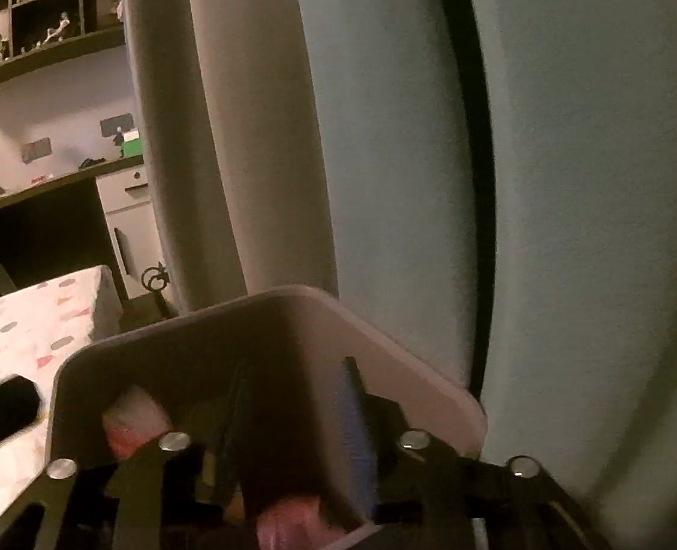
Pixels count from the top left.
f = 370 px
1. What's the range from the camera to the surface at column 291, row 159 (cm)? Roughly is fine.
~29 centimeters
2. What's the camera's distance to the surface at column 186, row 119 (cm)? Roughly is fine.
~35 centimeters
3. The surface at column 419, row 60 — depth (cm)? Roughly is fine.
~15 centimeters
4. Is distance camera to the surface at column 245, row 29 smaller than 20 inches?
yes
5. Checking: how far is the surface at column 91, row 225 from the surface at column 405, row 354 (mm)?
~1411 millimeters
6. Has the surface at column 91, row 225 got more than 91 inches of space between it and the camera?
no
